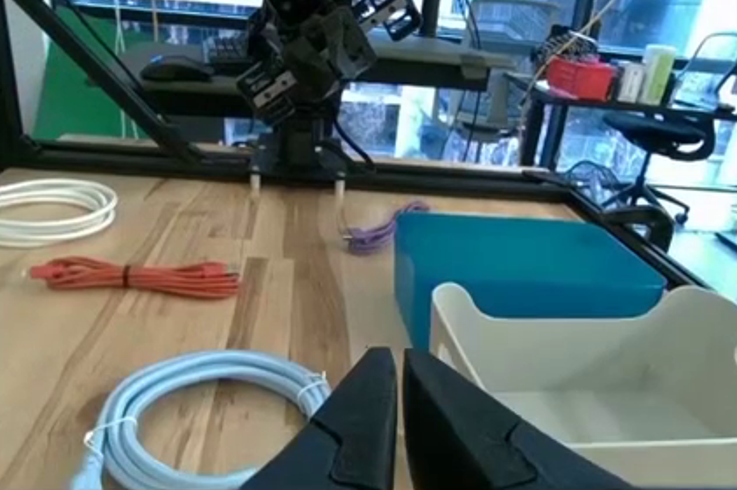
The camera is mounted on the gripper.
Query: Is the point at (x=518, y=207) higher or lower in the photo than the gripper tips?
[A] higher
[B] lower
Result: [A]
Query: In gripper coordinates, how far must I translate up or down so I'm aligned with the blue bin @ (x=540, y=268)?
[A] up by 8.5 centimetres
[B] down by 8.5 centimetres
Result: [B]
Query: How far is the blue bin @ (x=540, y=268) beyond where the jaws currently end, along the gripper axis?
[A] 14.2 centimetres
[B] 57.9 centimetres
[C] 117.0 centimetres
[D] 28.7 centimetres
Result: [D]
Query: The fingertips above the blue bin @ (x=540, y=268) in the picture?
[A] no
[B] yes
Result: [A]
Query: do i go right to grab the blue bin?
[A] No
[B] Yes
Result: [B]
